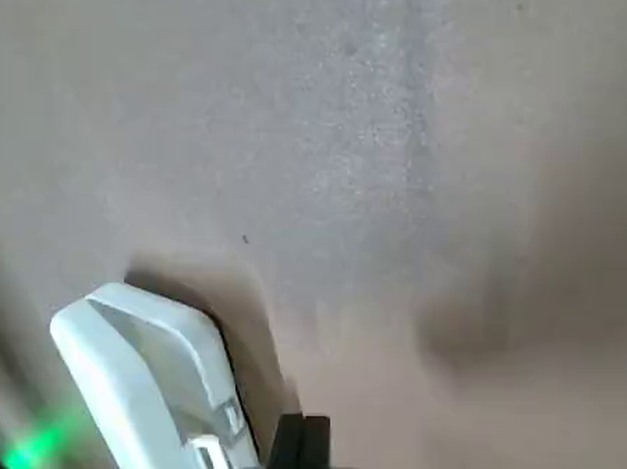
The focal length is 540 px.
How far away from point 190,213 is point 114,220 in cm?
5.2

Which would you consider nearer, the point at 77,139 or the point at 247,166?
the point at 247,166

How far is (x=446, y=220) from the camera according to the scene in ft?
0.448

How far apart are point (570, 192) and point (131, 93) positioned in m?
0.142

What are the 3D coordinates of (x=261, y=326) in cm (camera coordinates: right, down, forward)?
(-2.0, 3.6, 20.9)

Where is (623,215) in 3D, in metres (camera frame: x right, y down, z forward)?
(0.065, -0.004, 0.110)

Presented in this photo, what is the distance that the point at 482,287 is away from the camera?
5.50 inches

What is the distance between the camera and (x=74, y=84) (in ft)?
0.665

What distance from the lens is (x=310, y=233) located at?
0.168m

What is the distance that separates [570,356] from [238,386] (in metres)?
0.152

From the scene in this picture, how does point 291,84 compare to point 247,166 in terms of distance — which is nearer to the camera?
point 291,84

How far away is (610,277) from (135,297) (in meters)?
0.184

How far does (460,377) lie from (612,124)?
0.087m

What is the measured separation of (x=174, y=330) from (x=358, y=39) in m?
0.134

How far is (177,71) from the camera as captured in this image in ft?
0.550

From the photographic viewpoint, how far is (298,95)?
0.145 meters

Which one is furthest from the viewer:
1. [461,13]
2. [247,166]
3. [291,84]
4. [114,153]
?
[114,153]

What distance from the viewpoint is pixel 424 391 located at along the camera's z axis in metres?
0.173

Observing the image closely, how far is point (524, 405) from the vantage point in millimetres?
151

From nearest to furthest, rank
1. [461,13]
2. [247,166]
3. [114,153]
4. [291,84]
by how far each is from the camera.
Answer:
[461,13] → [291,84] → [247,166] → [114,153]

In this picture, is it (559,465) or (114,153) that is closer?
(559,465)

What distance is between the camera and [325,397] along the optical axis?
20.7cm

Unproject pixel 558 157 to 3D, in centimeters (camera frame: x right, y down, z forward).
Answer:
(5.2, -1.6, 11.3)
